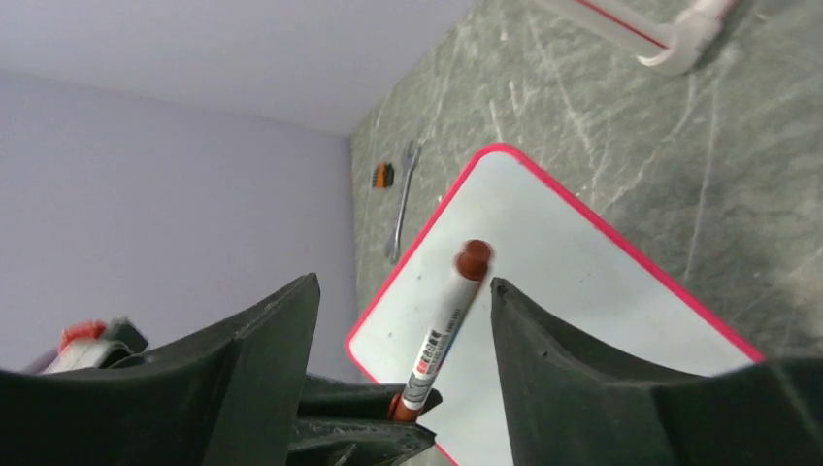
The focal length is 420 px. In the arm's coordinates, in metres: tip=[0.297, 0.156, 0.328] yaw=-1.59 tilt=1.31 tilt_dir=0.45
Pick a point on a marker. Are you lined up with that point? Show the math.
Marker: pixel (470, 269)
Spot straight below the gripper: (777, 294)
Offset right in the picture ~ 0.035 m, ignoring height (the point only appears left of the landing spot because of the viewpoint)
Offset up in the picture ~ 0.003 m
Picture right, in the arm's axes = (cos(yaw), sin(yaw)) = (cos(-1.59), sin(-1.59)) = (-0.019, -1.000)
Picture up, in the arm's axes = (-sin(yaw), cos(yaw)) = (1.000, -0.019)
Move = offset right * picture right + offset up * picture up = 0.035 * (-0.019, -1.000) + 0.003 * (1.000, -0.019) = (0.002, -0.035) m
Target = tip + move = (0.297, 0.156) + (0.002, -0.035) = (0.299, 0.121) m
Distance to move = sqrt(0.002**2 + (-0.035)**2) = 0.035 m
Lined up (within 0.02 m)? 0.035 >= 0.02, so no
